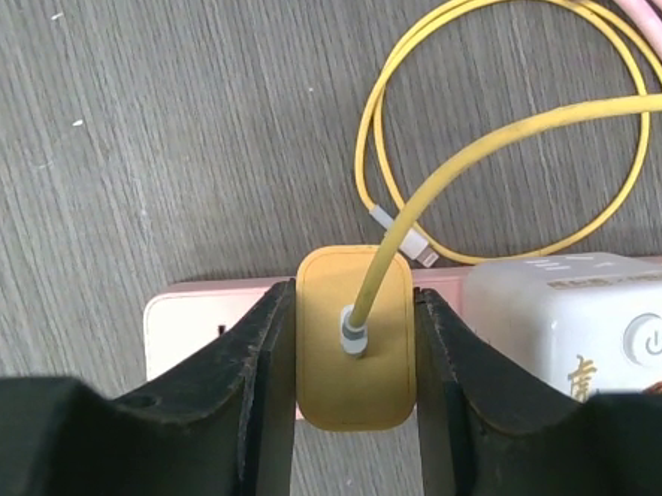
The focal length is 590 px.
<question>Tapping the pink power strip at [186, 315] on its right edge sends it which way, toward the centre or away from the centre of the image?</question>
<answer>away from the centre</answer>
<question>To stop the pink power strip at [186, 315] from being pushed sideways into the white square adapter at [592, 323], which side of the pink power strip at [186, 315] should a stopper go on, right or left, as the camera sees it?</question>
<answer>right</answer>
<question>If only the gripper can be moved, which way, right or left, should it go in the camera image to line up with the white square adapter at [592, 323]?</question>
<answer>right</answer>
